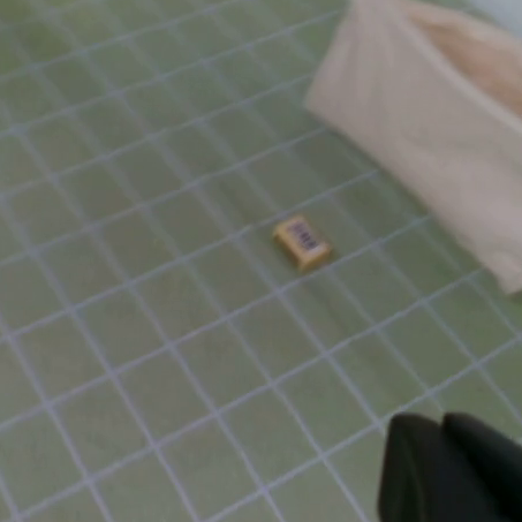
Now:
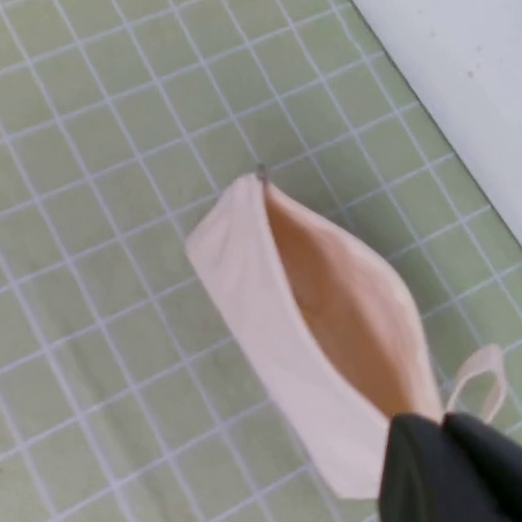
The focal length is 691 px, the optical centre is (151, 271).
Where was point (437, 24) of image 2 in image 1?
out of view
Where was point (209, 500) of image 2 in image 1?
[374, 304]
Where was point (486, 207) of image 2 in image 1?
out of view
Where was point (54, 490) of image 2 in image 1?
[219, 296]
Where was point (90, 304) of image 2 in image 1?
[227, 150]
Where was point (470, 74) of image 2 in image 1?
out of view
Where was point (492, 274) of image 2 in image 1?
out of view
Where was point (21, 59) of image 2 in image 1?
out of view
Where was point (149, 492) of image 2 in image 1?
[313, 298]
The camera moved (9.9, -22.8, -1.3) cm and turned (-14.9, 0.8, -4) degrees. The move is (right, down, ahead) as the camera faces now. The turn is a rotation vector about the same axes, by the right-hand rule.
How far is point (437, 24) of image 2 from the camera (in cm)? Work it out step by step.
Same point in image 1: out of view, so can't triangulate
Depth ≈ 49.6 cm
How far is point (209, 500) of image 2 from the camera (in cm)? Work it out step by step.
Same point in image 1: (374, 304)
Lens distortion: small
Corrected for the turn = (374, 304) rotated by (14.9, -0.8, 4) degrees = (371, 138)
Shift in y = 138 - 500 = -362 px
Pixels from centre = 138 - 271 = -133 px
Depth = (focal length × move down - pixels from centre × move ahead) / shift = (691 × (-22.8) - (-133) × (-1.3)) / (-362) = (-15754.8 - 172.9) / (-362) = -15927.7 / (-362) = 44.0 cm
